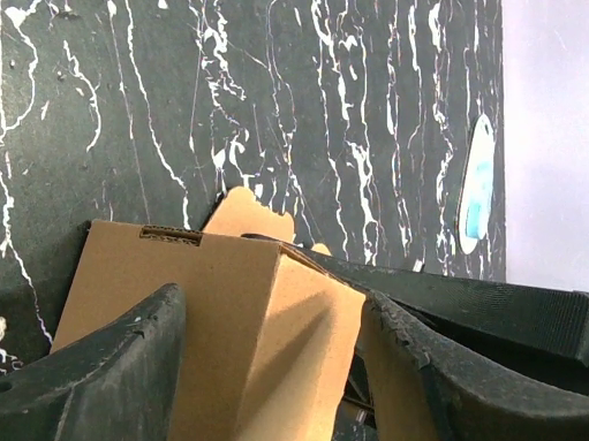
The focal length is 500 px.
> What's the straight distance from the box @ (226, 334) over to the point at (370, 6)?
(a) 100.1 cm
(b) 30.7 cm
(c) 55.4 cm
(b) 30.7 cm
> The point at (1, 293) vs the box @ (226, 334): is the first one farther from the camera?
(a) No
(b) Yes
(b) Yes
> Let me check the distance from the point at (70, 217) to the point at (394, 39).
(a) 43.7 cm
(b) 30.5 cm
(b) 30.5 cm
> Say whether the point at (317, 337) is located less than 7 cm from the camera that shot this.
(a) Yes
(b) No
(b) No
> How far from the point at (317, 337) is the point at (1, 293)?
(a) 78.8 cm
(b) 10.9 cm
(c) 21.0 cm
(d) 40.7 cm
(b) 10.9 cm
